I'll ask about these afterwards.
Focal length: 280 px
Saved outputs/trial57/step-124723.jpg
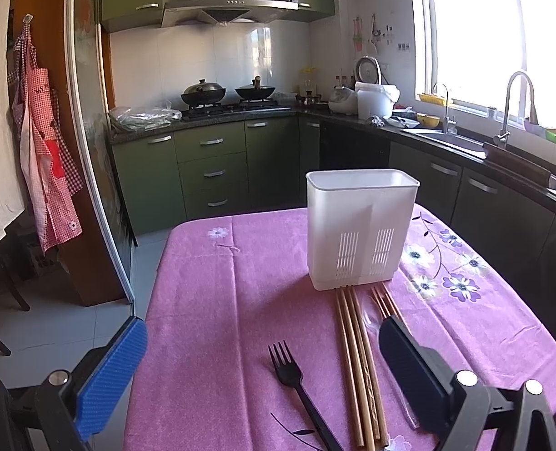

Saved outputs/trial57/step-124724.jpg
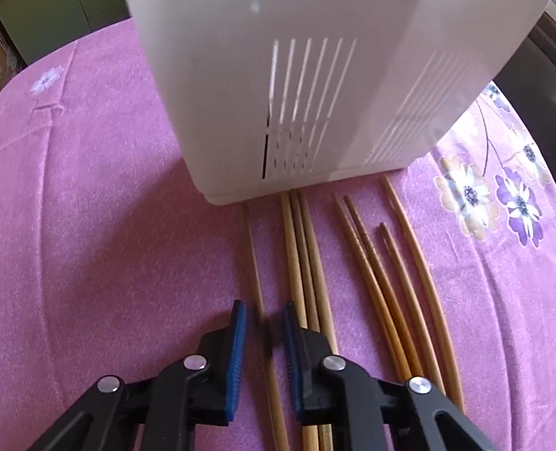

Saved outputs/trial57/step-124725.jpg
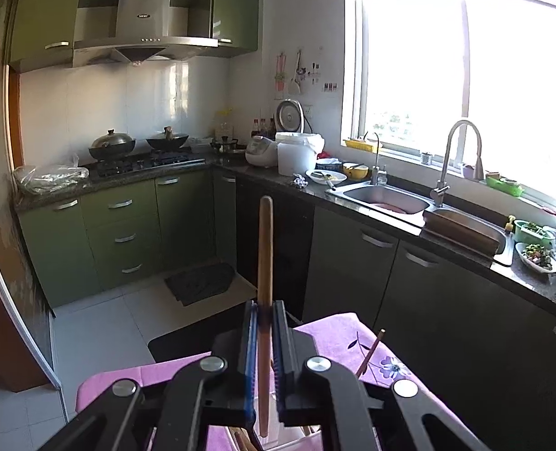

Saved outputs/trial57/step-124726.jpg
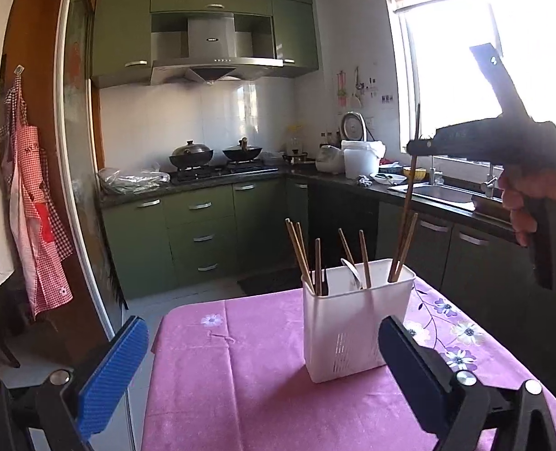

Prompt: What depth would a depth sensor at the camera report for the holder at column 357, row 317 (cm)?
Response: 32.1 centimetres

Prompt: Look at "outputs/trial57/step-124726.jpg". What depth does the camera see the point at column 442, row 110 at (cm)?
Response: 144.8 centimetres

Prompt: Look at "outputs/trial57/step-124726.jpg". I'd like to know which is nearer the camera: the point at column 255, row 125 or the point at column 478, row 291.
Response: the point at column 478, row 291

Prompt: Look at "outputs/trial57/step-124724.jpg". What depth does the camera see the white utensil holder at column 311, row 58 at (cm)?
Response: 6.6 centimetres

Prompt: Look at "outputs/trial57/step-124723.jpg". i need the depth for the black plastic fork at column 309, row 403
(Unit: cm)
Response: 24.0 centimetres

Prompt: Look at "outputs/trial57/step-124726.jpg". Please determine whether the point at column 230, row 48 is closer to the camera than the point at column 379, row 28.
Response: nope

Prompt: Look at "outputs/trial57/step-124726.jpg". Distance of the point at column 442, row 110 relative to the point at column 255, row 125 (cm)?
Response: 156.6 centimetres

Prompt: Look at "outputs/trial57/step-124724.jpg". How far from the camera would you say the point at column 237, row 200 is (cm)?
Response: 14.3 centimetres

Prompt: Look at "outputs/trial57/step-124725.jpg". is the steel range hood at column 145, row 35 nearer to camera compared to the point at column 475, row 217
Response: nope

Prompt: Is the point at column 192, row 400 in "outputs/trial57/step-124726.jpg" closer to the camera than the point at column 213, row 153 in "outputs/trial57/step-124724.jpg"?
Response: nope

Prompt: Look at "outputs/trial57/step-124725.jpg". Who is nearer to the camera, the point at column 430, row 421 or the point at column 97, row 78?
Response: the point at column 430, row 421

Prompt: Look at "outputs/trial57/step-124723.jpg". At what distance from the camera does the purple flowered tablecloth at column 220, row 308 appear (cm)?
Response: 36.7 centimetres

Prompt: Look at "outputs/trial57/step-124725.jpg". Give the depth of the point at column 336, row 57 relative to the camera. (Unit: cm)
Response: 149.5 centimetres

